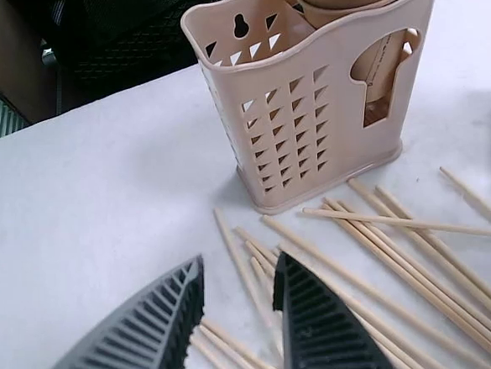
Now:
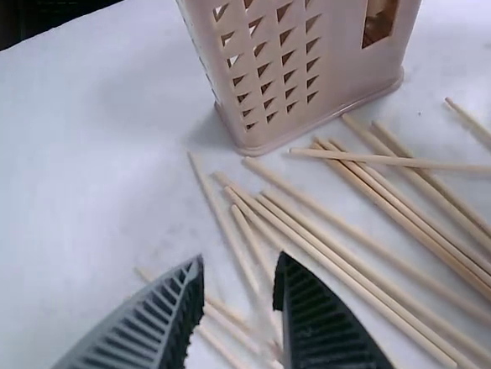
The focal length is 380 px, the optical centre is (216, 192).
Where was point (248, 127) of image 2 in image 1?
[266, 190]
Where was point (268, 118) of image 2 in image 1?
[284, 182]
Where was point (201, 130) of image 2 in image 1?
[225, 190]
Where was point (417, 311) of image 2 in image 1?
[418, 358]
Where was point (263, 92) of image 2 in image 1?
[280, 163]
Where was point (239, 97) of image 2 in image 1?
[260, 167]
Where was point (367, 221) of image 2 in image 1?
[372, 274]
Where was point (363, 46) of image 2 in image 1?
[365, 125]
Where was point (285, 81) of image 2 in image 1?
[299, 154]
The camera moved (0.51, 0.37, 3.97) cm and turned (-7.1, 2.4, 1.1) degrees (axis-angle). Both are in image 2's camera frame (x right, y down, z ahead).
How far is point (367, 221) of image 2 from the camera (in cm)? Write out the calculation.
Same point in image 1: (372, 274)
Lens distortion: small
Corrected for the turn = (372, 274) rotated by (7.1, -2.4, -1.1) degrees = (352, 222)
Parallax in x = 352 - 367 = -15 px
Pixels from centre = 352 - 216 = 136 px
Depth = (focal length * move right - pixels from centre * move ahead) / parallax = (380 * 0.51 - 136 * 3.97) / (-15) = (193.8 - 539.92) / (-15) = -346.12 / (-15) = 23.1 cm
